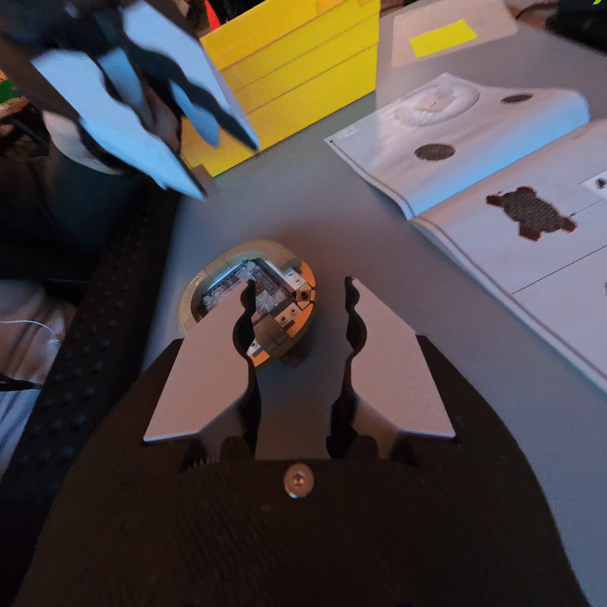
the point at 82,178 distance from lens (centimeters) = 28.2
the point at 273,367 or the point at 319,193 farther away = point at 319,193
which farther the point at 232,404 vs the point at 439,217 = point at 439,217
